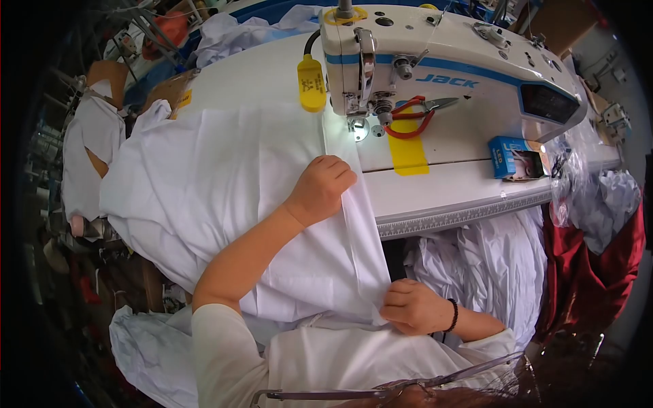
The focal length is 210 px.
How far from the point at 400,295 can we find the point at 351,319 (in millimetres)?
147

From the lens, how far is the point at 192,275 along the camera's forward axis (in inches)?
12.28

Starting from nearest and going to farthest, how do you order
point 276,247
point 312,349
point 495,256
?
point 312,349, point 276,247, point 495,256

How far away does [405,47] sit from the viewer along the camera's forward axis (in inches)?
5.57

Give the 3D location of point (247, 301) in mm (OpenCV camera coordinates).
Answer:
(-179, 190, 338)

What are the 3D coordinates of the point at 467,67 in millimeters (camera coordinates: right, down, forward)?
(129, -139, 153)

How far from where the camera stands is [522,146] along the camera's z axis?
0.298 meters

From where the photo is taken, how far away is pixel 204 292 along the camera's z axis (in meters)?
0.241

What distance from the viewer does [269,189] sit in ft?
1.122

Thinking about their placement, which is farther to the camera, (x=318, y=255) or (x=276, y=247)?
(x=318, y=255)

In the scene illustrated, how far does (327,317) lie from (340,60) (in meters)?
0.418

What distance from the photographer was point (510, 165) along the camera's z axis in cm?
29.2

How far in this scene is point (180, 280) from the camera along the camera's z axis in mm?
309

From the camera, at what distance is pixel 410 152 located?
0.351 metres

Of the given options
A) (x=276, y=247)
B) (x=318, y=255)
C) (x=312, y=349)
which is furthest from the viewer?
(x=318, y=255)

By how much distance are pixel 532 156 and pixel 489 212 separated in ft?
0.671

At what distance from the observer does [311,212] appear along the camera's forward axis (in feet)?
0.963

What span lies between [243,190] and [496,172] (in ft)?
1.582

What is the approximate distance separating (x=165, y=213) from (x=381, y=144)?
1.439 ft

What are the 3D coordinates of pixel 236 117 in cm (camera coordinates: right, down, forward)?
(-21.0, -17.0, 35.7)

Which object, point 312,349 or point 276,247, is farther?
point 276,247

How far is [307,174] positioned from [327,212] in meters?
0.062

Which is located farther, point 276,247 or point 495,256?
point 495,256
